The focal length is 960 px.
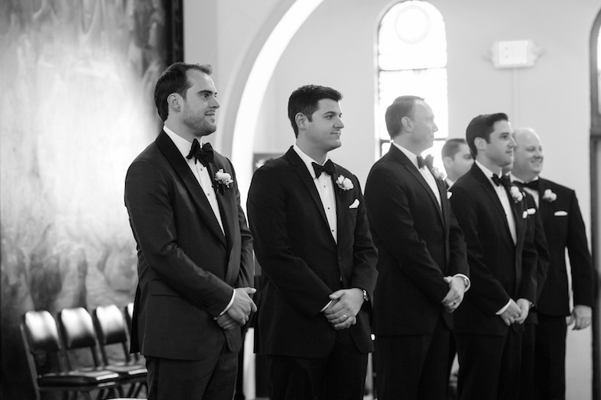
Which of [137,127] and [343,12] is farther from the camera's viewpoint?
[343,12]

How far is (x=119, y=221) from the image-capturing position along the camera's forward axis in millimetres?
7277

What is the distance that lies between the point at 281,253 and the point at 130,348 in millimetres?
727

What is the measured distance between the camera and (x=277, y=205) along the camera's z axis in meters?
3.92

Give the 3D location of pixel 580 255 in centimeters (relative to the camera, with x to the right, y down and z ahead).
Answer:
(180, 35, 615)

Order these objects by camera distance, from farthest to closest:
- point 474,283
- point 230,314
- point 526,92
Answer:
point 526,92 → point 474,283 → point 230,314

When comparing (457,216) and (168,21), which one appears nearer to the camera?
(457,216)

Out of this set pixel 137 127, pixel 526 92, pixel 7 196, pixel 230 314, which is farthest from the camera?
pixel 526 92

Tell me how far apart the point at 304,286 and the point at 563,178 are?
5988 millimetres

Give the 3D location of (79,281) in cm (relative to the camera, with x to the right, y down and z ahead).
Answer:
(-155, 57, 678)

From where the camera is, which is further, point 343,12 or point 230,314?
point 343,12

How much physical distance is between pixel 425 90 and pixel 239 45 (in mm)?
2944

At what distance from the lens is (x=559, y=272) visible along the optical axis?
5946mm

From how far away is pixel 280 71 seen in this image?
10099 mm

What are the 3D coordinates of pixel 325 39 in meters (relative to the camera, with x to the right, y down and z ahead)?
(0.26, -1.67, 9.98)

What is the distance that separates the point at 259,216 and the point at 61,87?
123 inches

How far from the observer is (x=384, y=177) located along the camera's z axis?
4460mm

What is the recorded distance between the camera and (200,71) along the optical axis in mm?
3612

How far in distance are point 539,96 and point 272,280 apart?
6.11 metres

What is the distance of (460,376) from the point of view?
16.0ft

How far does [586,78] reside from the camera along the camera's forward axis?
9240 mm

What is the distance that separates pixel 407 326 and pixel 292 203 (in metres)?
0.84

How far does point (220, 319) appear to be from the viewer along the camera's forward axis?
3.36 meters
